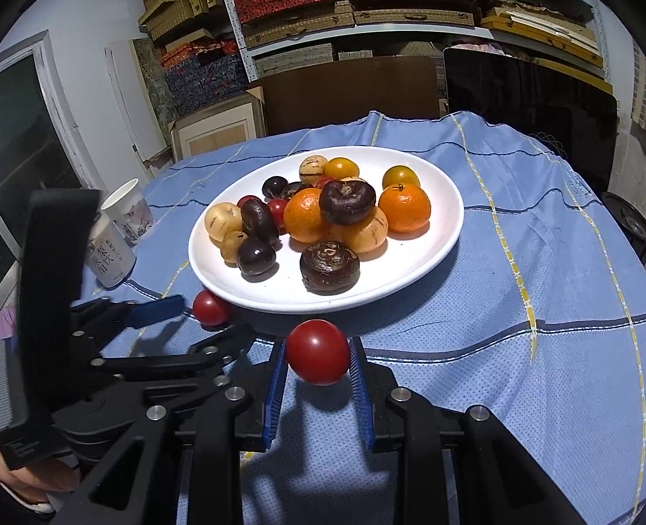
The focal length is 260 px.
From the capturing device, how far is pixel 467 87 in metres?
0.79

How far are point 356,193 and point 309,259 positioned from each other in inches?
2.25

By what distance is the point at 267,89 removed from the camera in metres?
1.08

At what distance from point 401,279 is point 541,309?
9.5 centimetres

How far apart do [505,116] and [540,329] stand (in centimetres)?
116.1

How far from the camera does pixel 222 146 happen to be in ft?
4.08

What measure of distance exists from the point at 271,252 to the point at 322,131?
1.307 feet

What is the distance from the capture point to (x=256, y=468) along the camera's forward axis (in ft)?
0.37

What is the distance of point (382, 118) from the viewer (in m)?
0.47

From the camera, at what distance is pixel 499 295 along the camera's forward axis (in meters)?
0.16

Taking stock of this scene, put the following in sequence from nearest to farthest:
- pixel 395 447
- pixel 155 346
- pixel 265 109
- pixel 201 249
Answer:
pixel 395 447 → pixel 155 346 → pixel 201 249 → pixel 265 109

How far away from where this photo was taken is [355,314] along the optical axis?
18.0 centimetres

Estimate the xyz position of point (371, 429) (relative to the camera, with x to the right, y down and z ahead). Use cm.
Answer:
(1.4, 4.7, 6.3)

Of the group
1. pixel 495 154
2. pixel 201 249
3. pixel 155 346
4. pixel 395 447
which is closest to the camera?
pixel 395 447

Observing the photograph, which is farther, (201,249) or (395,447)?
(201,249)

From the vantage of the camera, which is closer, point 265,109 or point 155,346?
point 155,346

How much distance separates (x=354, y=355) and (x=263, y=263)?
11.8cm

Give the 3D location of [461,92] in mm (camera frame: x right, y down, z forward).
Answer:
(573, -714, 822)

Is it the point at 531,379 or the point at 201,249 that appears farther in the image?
the point at 201,249

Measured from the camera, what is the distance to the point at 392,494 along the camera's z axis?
0.298 ft

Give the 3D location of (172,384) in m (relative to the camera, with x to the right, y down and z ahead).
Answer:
(-0.065, 0.052, 0.091)

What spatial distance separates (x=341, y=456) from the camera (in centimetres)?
11.3

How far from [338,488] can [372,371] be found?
0.08 m
